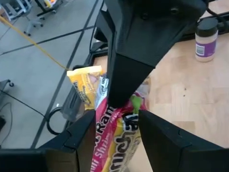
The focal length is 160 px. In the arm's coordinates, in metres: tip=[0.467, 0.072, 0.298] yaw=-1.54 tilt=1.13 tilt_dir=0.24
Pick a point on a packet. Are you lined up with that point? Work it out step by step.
Packet: at (114, 143)
Where the gripper would land, going straight down: (115, 114)
Gap right in the picture ≈ -0.006 m
Gap up in the picture ≈ -0.014 m
Picture right, in the arm's axes = (cos(yaw), sin(yaw)) = (cos(-1.54), sin(-1.54)) = (0.031, -1.000)
Picture up, in the arm's axes = (-sin(yaw), cos(yaw)) = (1.000, 0.031)
Move = gap right · picture right + gap up · picture up = -0.006 · (0.031, -1.000) + (-0.014) · (1.000, 0.031) = (-0.014, 0.006) m
Goal = tip + move = (0.467, 0.072) + (-0.014, 0.006) = (0.453, 0.078) m
Distance to move = √((-0.014)² + 0.006²) = 0.015 m
Lined up (within 0.02 m)? 0.015 < 0.02, so yes
